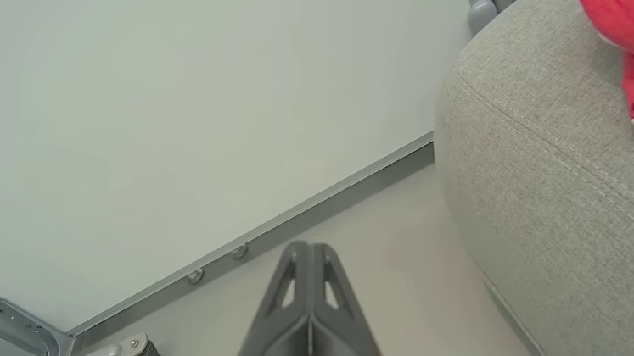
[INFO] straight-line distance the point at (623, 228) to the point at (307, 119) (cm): 49.5
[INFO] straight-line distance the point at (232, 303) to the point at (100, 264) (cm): 25.3
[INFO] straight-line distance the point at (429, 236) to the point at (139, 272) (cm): 52.8
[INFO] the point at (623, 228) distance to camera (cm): 20.5
